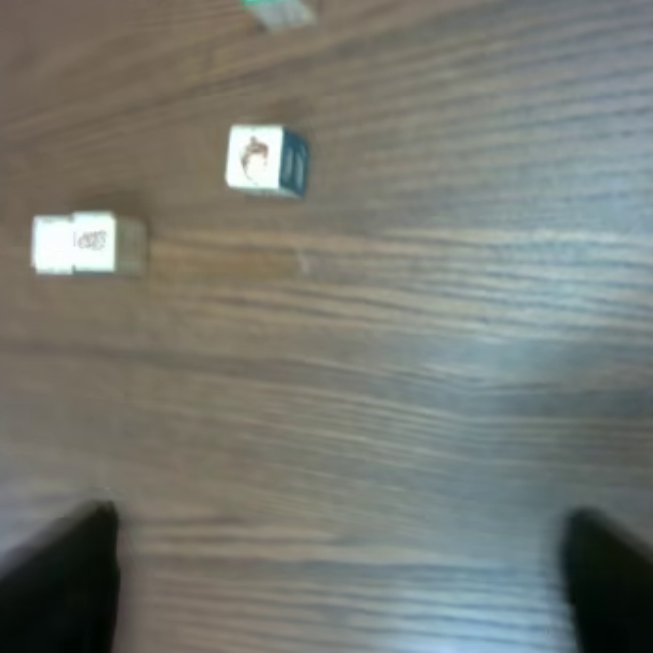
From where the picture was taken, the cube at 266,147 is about thirty-one centimetres away.
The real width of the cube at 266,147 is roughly four centimetres.
